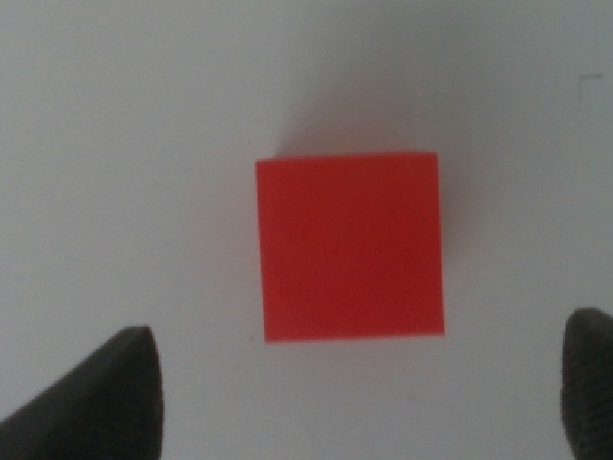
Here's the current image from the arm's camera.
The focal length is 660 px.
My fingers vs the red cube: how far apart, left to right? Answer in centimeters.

0.4 left

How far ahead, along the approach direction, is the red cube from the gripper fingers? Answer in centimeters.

6.7

